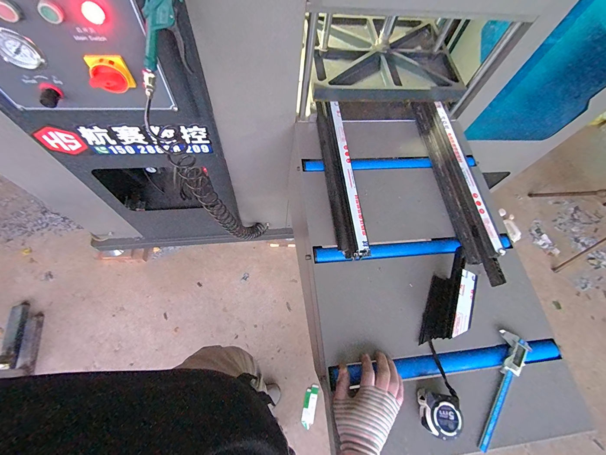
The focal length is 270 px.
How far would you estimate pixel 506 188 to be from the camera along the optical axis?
192.1 centimetres

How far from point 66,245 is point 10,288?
32.3 centimetres

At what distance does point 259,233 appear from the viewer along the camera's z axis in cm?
135.7

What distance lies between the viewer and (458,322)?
1.719ft

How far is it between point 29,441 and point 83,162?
2.586 feet

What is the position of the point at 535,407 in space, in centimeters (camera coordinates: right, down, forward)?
(47.1, 36.5, 55.1)

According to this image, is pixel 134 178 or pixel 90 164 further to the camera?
pixel 134 178

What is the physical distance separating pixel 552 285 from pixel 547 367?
4.836 ft

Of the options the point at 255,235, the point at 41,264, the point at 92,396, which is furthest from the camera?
the point at 41,264

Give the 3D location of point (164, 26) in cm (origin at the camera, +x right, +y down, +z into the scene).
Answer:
(-23.6, -34.1, 46.3)

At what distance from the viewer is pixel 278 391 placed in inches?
51.17

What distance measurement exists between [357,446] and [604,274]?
2.218 m

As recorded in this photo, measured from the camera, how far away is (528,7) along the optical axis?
21.85 inches

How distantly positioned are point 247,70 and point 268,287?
113.9cm

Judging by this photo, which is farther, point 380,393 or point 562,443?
point 562,443

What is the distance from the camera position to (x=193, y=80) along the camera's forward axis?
608mm

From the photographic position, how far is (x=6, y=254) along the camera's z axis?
4.946 ft

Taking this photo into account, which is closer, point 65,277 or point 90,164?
point 90,164

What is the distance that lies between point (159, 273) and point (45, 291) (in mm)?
576

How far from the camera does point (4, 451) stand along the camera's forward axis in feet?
0.760

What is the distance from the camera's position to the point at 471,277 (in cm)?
56.3

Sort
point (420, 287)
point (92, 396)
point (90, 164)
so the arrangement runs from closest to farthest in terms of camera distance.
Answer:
point (92, 396) < point (420, 287) < point (90, 164)

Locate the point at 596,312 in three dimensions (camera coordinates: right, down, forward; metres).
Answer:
(1.737, 0.504, 1.612)
